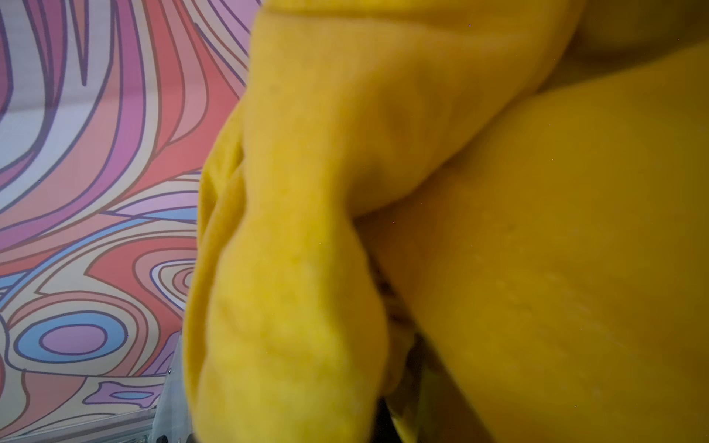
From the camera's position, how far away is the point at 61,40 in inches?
10.32

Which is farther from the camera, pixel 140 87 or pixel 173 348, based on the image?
pixel 173 348

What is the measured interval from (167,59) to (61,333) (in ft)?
1.367

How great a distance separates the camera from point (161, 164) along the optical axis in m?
0.352

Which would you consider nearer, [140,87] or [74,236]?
[140,87]

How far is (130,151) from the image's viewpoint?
1.082 ft

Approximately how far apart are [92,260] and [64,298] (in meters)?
0.068

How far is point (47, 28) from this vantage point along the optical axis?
255 millimetres

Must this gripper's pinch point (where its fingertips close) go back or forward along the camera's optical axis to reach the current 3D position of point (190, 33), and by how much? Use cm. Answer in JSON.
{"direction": "forward", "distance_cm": 21.3}

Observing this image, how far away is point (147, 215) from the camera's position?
36.9 cm

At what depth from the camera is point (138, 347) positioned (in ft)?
1.473

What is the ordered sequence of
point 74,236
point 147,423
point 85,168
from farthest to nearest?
1. point 147,423
2. point 74,236
3. point 85,168

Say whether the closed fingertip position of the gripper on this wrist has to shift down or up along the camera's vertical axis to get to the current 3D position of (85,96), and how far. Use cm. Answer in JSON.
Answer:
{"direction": "up", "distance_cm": 18.6}

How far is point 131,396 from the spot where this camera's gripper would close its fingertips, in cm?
63.2

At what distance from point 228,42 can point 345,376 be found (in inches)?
15.74

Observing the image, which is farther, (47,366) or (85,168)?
(47,366)

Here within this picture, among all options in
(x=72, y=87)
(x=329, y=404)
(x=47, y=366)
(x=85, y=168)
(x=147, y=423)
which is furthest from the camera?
(x=147, y=423)

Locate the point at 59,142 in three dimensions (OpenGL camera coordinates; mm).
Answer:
(-334, 87, -294)

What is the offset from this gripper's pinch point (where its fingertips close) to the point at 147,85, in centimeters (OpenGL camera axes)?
(-24.0, 20.9, -21.5)

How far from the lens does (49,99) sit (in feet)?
0.904

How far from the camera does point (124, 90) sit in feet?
0.989

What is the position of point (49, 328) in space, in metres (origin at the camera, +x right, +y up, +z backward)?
(-0.436, -0.151, -0.370)

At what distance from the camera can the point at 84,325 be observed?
391 mm

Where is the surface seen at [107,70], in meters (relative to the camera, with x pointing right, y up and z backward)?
(-0.271, 0.163, -0.288)

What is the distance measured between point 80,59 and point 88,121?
0.062 metres

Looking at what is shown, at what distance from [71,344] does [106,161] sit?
29.6 cm

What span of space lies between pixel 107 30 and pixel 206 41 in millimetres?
98
